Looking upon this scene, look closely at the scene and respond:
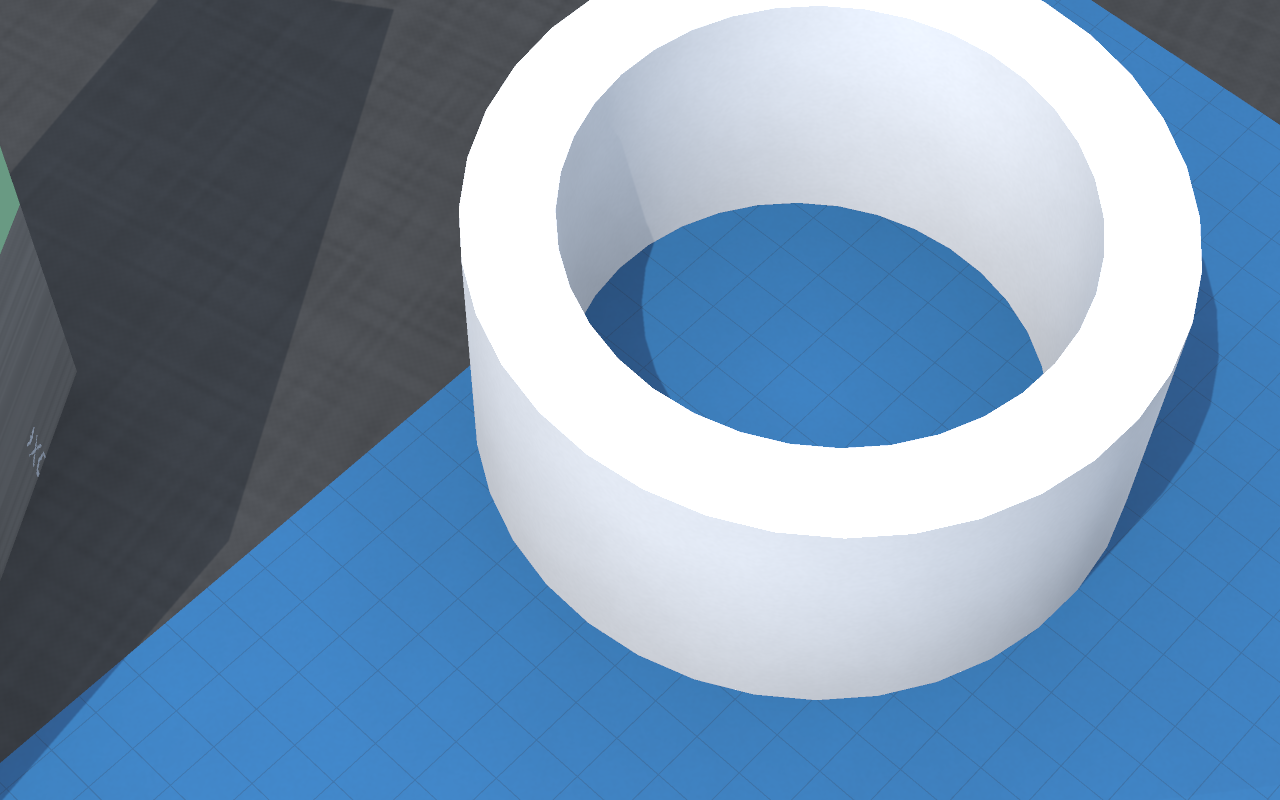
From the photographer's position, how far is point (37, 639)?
0.349 metres

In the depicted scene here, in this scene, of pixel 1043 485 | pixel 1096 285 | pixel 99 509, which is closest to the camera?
pixel 1043 485

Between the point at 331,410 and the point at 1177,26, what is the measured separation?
0.531ft

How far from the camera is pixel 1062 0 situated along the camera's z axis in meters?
0.417

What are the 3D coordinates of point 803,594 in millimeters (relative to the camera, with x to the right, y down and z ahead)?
(22, 26, 318)

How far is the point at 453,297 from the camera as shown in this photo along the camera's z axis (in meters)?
0.382

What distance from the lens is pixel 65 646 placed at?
34.8cm

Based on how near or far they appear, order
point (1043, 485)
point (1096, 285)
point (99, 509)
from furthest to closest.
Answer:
point (99, 509) → point (1096, 285) → point (1043, 485)

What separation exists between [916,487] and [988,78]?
74 mm

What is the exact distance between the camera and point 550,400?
12.39 inches

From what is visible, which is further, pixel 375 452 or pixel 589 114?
pixel 375 452

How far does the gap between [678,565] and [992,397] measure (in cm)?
7.6

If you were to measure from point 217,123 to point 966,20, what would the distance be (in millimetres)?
129

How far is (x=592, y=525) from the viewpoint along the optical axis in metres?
0.325

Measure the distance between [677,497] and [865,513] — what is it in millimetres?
24

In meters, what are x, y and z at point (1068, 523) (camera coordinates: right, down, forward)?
(0.058, 0.017, 0.324)

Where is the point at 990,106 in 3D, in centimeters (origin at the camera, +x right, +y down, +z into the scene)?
(5.2, -4.4, 35.5)

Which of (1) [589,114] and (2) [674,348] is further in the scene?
(2) [674,348]

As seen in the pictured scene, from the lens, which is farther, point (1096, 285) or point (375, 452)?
point (375, 452)

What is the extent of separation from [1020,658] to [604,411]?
78mm

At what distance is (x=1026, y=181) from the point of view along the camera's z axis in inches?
14.13

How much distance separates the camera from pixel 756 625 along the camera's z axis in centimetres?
32.7

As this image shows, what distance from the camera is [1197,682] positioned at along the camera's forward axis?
34.7 cm
